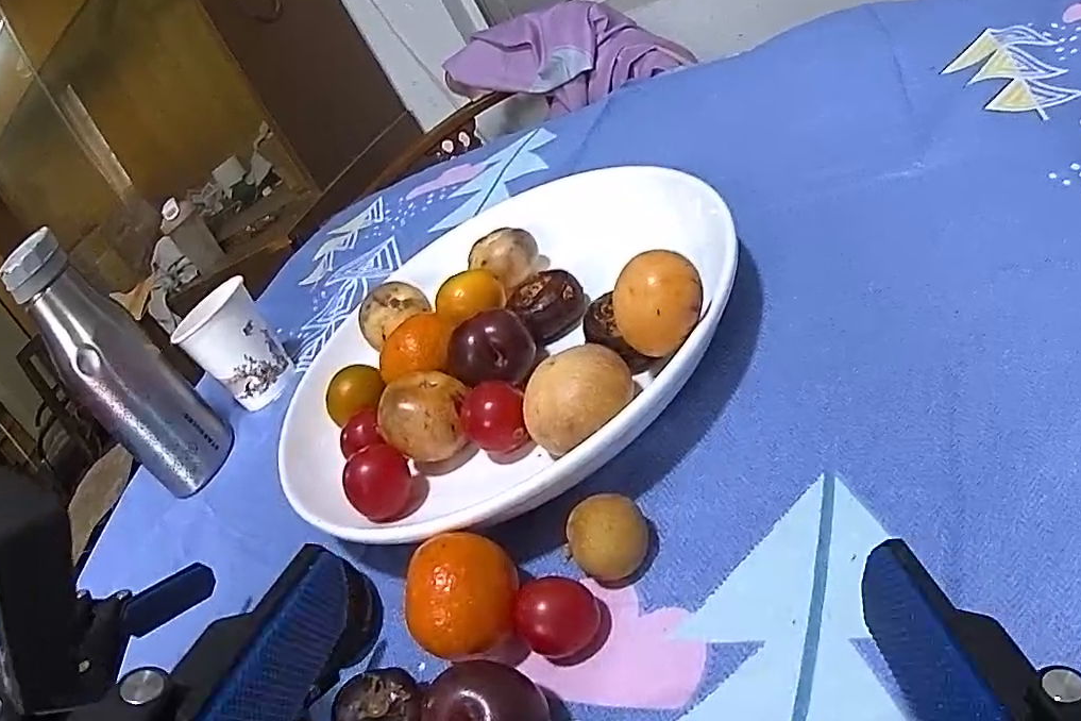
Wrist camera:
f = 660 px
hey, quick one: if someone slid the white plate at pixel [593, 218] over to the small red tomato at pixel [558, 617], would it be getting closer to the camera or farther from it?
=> closer
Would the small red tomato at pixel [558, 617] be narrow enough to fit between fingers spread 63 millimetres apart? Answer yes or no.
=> Yes
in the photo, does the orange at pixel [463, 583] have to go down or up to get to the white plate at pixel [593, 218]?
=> up
